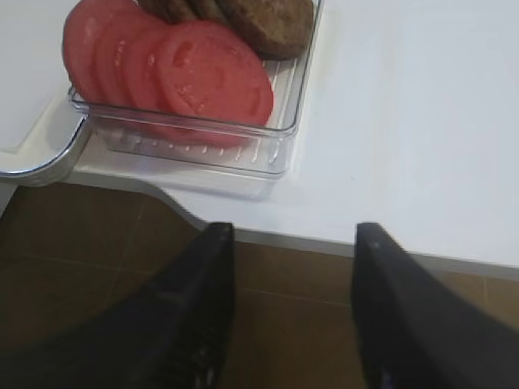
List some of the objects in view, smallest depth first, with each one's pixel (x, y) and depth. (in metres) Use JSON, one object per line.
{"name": "red tomato slice", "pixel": [109, 54], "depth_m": 0.299}
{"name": "red tomato slice", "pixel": [204, 70], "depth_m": 0.320}

